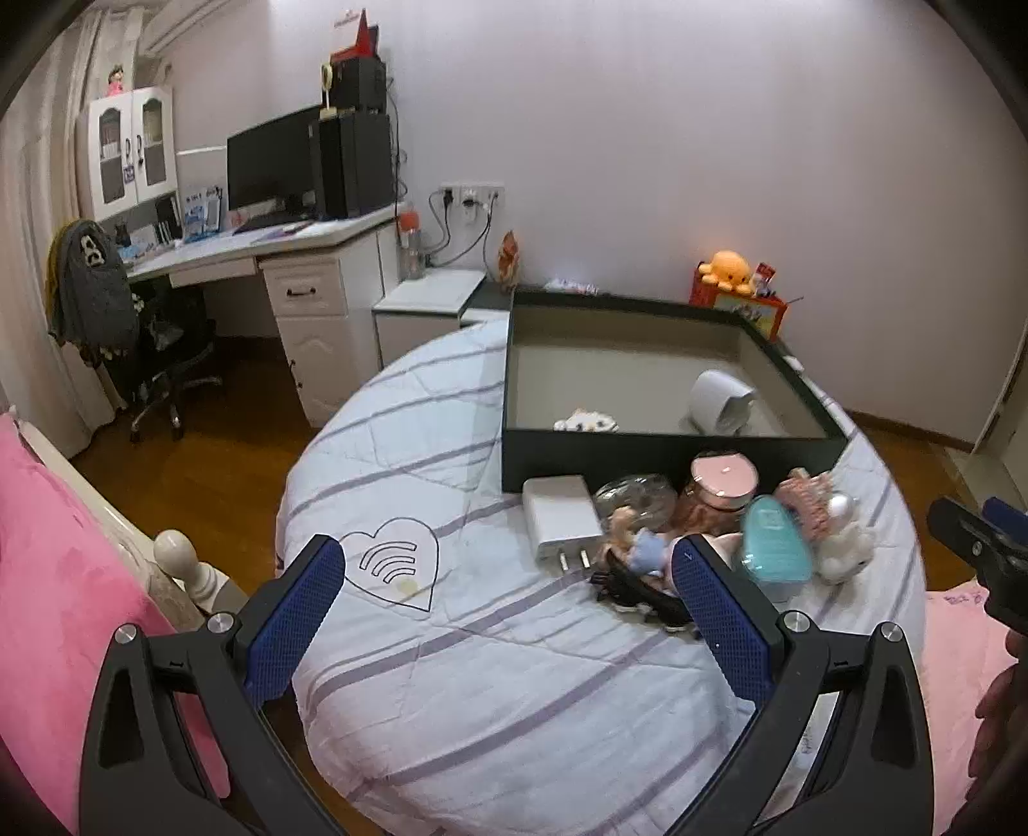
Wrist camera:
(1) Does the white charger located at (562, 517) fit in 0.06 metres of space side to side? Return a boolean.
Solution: True
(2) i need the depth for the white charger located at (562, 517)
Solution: Roughly 224 millimetres.
